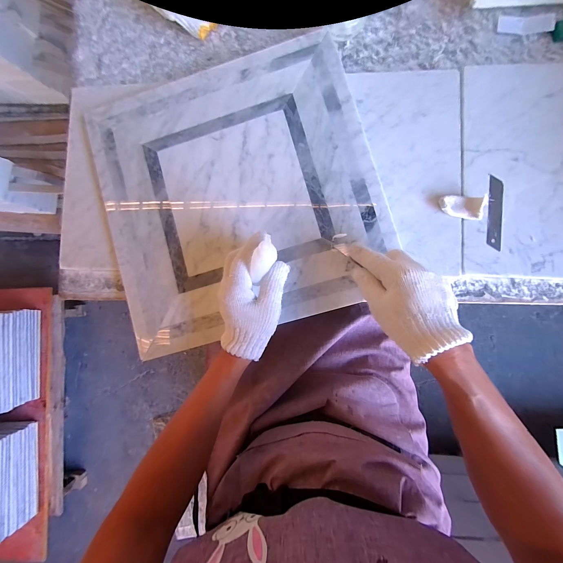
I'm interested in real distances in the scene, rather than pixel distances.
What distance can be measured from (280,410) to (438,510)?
9.06 inches

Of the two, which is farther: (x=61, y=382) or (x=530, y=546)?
(x=61, y=382)

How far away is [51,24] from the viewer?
38.69 inches

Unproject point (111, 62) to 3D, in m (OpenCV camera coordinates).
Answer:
(-0.288, -0.371, 0.402)

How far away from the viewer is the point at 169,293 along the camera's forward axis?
1.144ft

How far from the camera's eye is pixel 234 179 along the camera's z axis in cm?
35.0

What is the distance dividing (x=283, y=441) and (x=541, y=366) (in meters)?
1.31

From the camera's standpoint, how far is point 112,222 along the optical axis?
0.36 m

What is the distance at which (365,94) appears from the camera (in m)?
0.35

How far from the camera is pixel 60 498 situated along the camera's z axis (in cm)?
106.7

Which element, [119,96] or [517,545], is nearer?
[517,545]

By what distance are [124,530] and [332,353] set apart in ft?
1.05

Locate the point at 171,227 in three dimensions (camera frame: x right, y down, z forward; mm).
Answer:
(-164, -81, 354)

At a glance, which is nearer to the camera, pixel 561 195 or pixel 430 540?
pixel 430 540

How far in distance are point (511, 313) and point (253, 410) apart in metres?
1.24

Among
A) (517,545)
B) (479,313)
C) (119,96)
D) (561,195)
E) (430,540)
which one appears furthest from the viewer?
(479,313)

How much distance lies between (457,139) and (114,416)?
165.2cm

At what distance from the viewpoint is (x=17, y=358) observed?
1.02 m

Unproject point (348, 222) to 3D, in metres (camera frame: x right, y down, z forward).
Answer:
(0.094, -0.082, 0.332)

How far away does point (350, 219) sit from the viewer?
0.33 metres

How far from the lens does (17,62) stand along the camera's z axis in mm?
941

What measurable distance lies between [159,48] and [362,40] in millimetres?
329

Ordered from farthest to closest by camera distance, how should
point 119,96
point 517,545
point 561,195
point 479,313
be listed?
point 479,313
point 119,96
point 561,195
point 517,545
